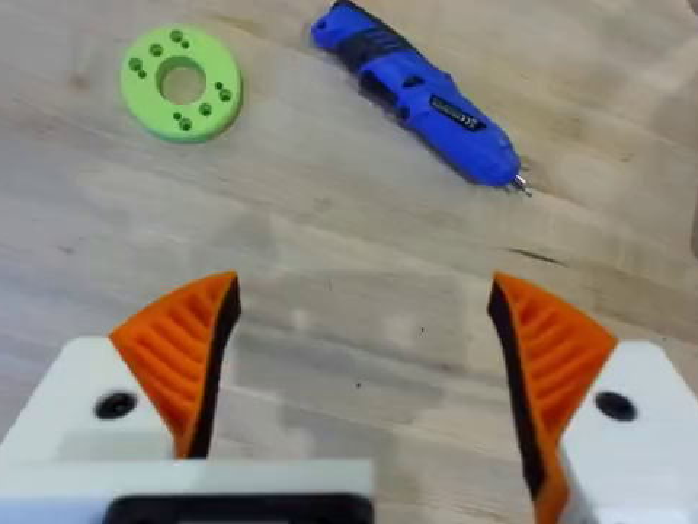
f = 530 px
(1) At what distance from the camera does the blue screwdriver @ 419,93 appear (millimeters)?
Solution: Approximately 435 mm
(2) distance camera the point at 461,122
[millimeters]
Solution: Approximately 439 mm
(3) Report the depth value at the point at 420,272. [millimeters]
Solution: Approximately 480 mm
